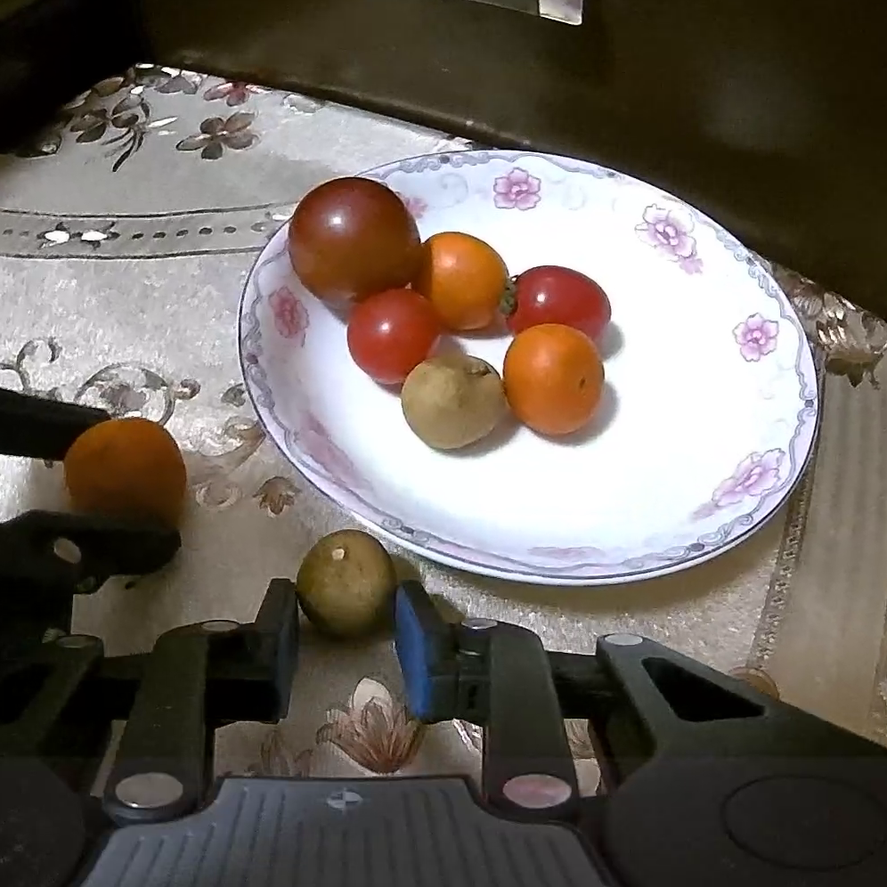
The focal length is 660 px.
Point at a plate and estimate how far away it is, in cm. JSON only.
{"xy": [697, 442], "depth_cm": 18.1}
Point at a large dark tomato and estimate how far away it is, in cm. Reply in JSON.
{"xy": [355, 245], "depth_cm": 19.0}
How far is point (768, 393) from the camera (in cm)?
17.5
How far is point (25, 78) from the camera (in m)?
0.34
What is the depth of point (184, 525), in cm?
18.8
